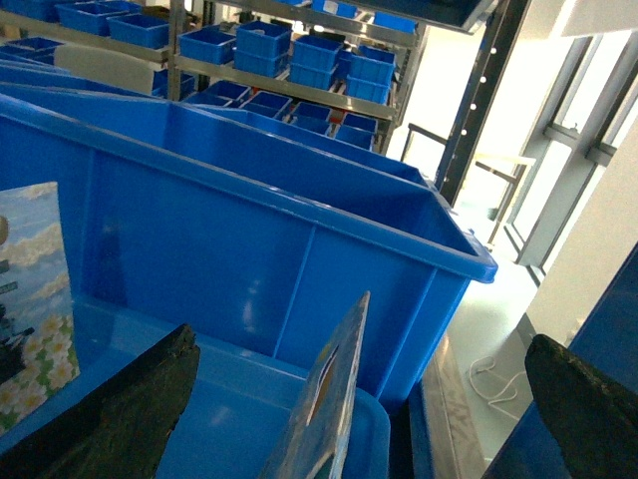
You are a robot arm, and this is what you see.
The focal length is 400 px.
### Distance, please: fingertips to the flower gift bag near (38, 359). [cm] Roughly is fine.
around 27 centimeters

